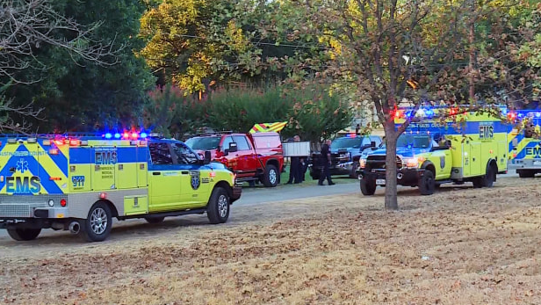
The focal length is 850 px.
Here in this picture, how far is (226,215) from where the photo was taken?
18.6 m

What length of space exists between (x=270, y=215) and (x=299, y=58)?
374 cm

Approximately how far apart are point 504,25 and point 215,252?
30.3 ft

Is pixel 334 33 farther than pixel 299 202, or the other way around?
pixel 299 202

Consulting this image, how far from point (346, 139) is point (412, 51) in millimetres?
17574

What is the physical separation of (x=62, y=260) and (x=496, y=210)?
1033cm

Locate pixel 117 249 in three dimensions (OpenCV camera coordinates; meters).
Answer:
(-2.58, 1.63, 14.35)

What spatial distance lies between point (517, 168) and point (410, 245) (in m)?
21.0

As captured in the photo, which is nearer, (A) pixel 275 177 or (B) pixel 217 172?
(B) pixel 217 172

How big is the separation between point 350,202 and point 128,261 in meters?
11.4

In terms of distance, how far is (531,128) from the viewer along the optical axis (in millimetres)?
20028

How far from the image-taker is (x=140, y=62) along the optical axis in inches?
1111

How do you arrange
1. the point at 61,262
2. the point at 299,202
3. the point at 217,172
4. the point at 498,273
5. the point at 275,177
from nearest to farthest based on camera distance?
1. the point at 498,273
2. the point at 61,262
3. the point at 217,172
4. the point at 299,202
5. the point at 275,177

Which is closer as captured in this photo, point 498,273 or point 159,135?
point 498,273

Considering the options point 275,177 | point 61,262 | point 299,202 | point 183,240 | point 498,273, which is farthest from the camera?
point 275,177

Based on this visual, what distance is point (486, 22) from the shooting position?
19498mm

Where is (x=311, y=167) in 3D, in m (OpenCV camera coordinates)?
(1.66, 0.61, 34.59)

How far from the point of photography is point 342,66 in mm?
18863

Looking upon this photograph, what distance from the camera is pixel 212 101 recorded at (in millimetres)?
44559

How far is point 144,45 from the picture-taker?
28482 mm

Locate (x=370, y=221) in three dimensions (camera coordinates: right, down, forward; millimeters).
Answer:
(2084, 1432, 17706)

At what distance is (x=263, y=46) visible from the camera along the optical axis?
2092 inches

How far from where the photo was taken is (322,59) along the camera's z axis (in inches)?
762
